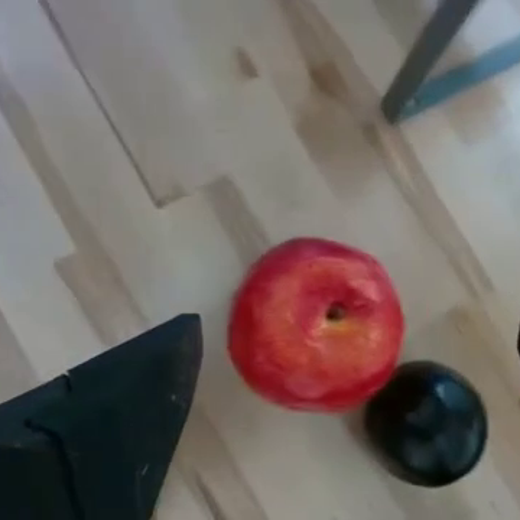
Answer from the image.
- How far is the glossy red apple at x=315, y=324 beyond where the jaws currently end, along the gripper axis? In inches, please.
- Close to 2.7 inches.
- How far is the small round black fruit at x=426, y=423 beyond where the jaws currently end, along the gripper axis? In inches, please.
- Close to 3.0 inches.
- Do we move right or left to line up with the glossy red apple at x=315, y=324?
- Left for the glossy red apple at x=315, y=324.
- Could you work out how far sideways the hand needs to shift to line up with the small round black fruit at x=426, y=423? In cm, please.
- Something like 3.4 centimetres right.
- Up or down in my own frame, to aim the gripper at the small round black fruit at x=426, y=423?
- Shift down.
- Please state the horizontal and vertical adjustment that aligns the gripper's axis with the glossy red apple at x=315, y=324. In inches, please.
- The gripper should go 0.6 inches left and 1.3 inches down.
